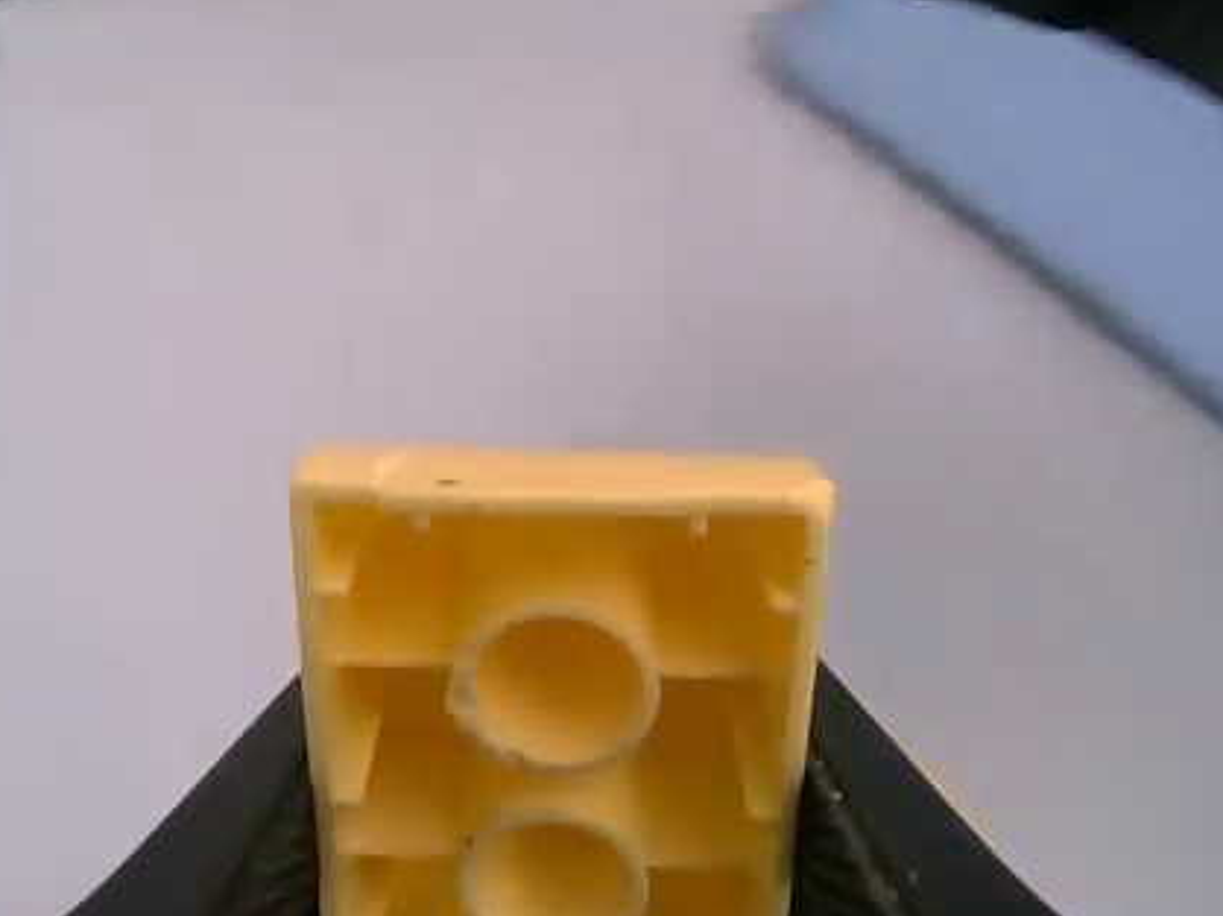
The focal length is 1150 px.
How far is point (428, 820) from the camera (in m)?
0.08
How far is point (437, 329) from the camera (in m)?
0.41
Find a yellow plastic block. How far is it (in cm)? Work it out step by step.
Location: (560, 645)
Edge pixels: (308, 721), (806, 721)
Size in the image = 806 − 308 = 498 px
Physical size ≈ 3.3 cm
Distance = focal length × physical size ÷ size in the image = 1150 × 3.3 ÷ 498 = 7.6 cm
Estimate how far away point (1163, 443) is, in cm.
49.4
